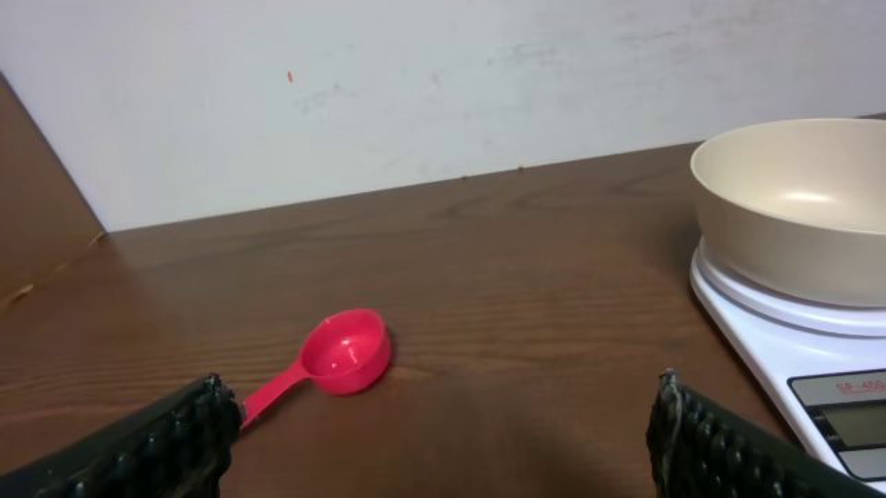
**Question:** What advance is still needed to bring the fingertips level with the scale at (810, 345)? Tell me briefly.
**Answer:** Around 14 cm to go.

**Question:** The scale: left or right of the hand? Tell me briefly.
**Answer:** Should be right.

